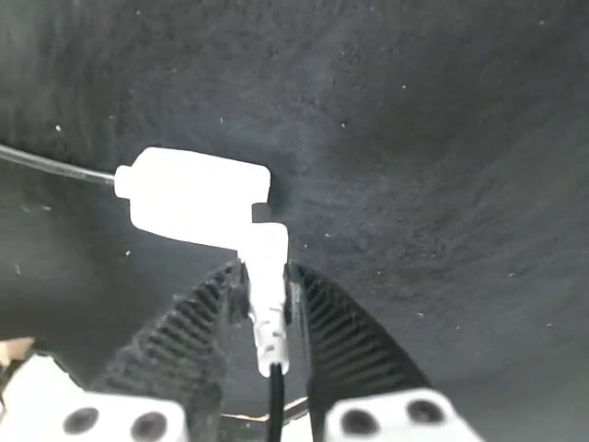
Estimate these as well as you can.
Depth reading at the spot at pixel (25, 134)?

about 6.1 in

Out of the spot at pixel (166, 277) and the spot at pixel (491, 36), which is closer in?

the spot at pixel (491, 36)

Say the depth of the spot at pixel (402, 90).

about 5.6 in

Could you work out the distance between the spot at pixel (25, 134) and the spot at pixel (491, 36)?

about 6.5 in

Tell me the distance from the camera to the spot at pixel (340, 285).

about 7.8 in

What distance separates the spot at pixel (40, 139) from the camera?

about 6.2 in

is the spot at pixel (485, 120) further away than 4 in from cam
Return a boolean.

true

